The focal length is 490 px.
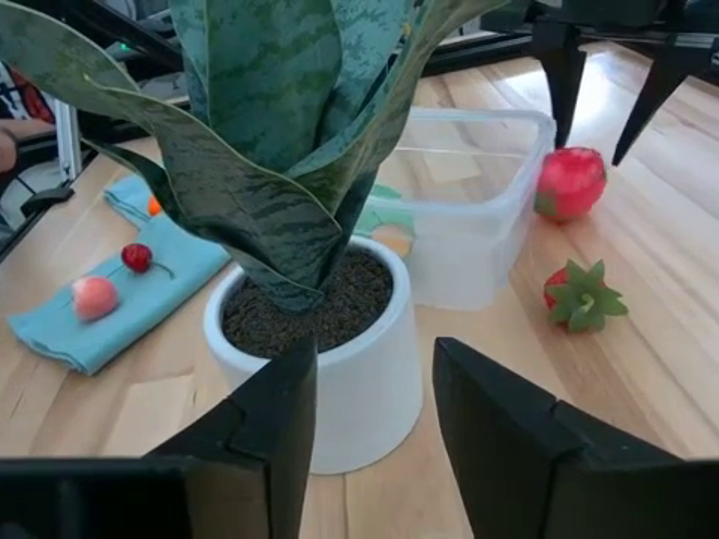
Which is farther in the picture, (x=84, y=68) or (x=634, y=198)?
(x=634, y=198)

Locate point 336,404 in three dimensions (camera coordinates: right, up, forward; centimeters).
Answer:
(-1.0, -5.4, 19.5)

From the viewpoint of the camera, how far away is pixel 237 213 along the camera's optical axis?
0.158 m

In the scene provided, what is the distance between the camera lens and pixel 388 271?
0.229m

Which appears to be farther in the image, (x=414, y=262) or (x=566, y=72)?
(x=566, y=72)

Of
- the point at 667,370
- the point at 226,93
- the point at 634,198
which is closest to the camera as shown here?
the point at 226,93

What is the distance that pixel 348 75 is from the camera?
17.2 centimetres

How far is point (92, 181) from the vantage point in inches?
23.65

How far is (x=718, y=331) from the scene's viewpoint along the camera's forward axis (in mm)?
259

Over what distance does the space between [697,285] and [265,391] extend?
29.8 cm

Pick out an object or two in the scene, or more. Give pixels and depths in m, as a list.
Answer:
- green leafy cap (584, 294): 0.264 m

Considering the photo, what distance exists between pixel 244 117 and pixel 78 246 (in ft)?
1.274

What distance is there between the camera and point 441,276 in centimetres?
27.9

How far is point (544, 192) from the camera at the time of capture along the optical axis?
1.142 ft

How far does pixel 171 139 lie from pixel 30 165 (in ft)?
2.608

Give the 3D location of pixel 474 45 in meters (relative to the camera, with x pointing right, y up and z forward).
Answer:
(0.164, 0.322, 0.710)

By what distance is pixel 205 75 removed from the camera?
0.475 ft

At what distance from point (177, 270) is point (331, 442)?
228mm
